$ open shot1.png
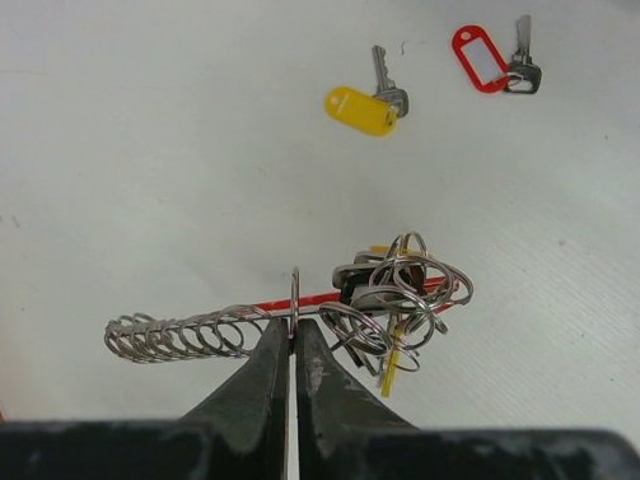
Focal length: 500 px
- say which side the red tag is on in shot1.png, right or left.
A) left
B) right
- B
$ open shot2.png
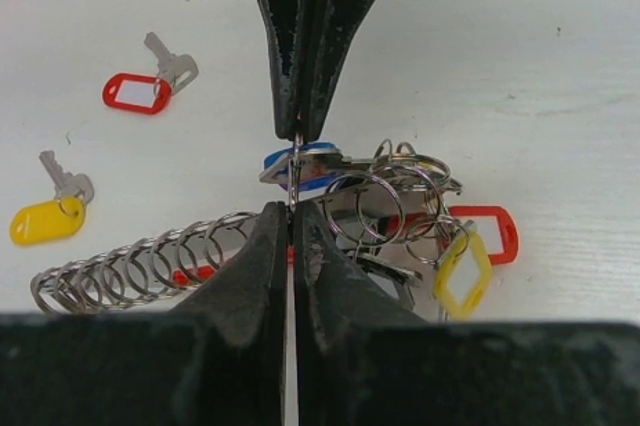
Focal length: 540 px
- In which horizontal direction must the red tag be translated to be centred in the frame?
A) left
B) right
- B
